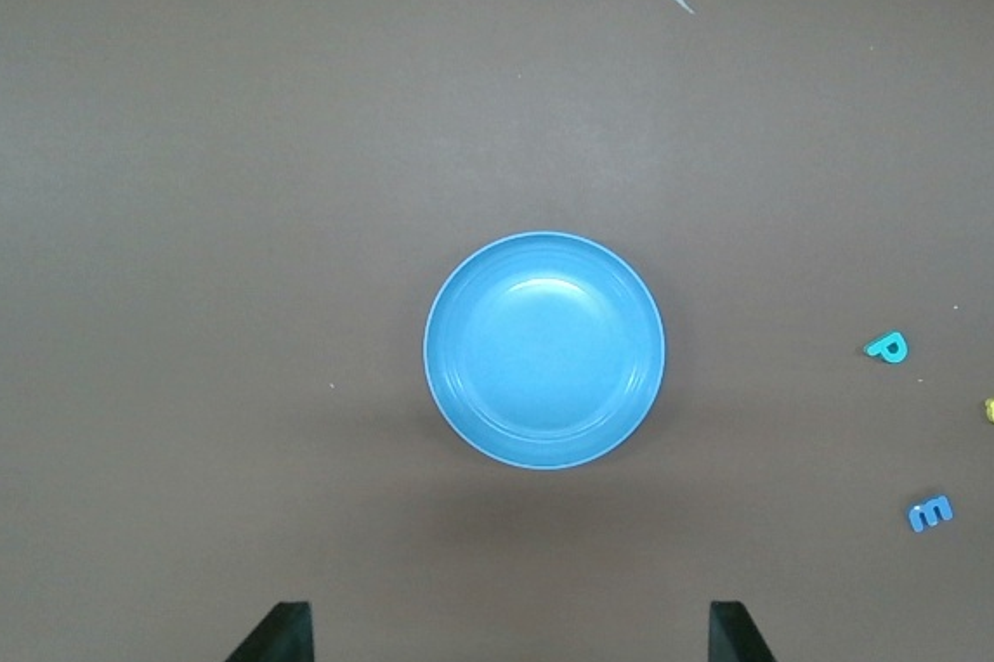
[request] distance camera the blue plate located at (543,350)
Report lengths in m. Round it. Use a full sentence.
[reply] From the lens, the blue plate located at (543,350) is about 0.57 metres away.
[request] In the wrist image, what vertical offset does the blue plate located at (543,350) have from the end effector's pointing axis (m)? Round it. Use a full sentence.
[reply] The up/down offset of the blue plate located at (543,350) from the tool axis, in the gripper frame, is 0.04 metres up.
